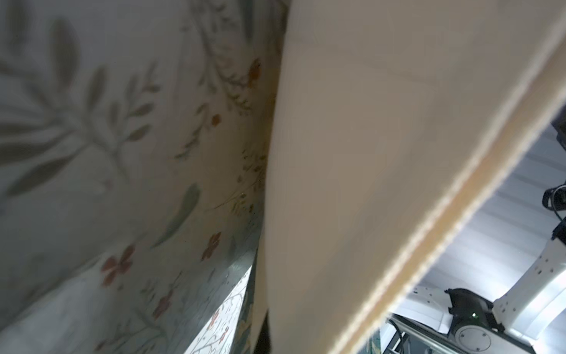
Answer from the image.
Which is closest to the camera between the spot at [34, 288] and the spot at [181, 130]?
Options: the spot at [34, 288] | the spot at [181, 130]
=> the spot at [34, 288]
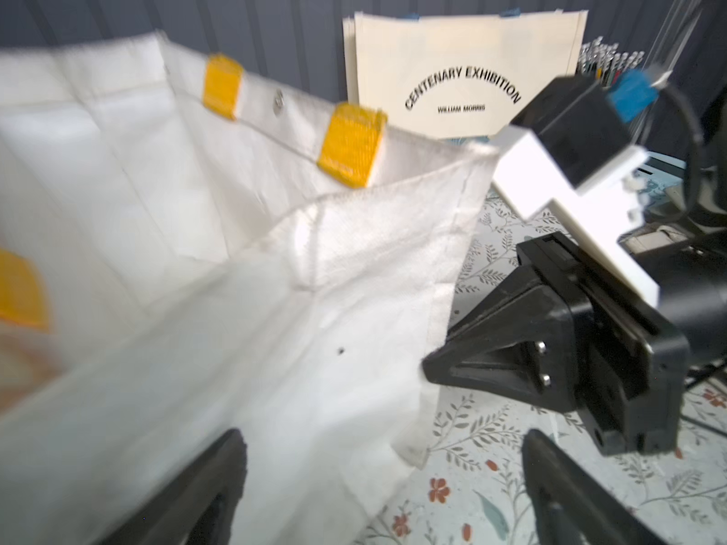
Which is closest to the camera between the spot at [462, 240] and the spot at [397, 509]?
Options: the spot at [462, 240] | the spot at [397, 509]
=> the spot at [462, 240]
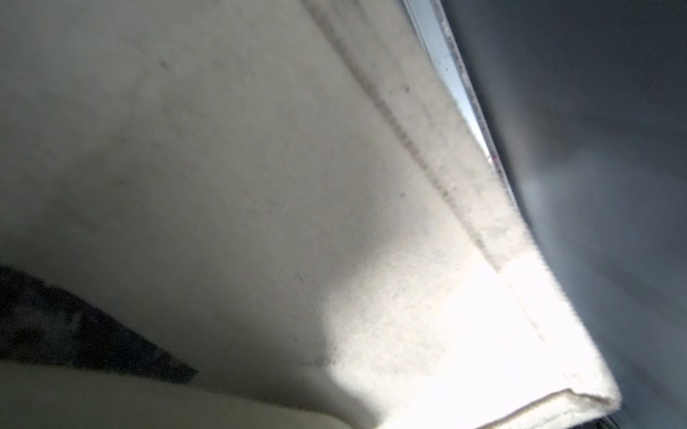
Which is closest to the camera between the spot at [142, 77] and the spot at [503, 386]?
Options: the spot at [503, 386] | the spot at [142, 77]
=> the spot at [142, 77]
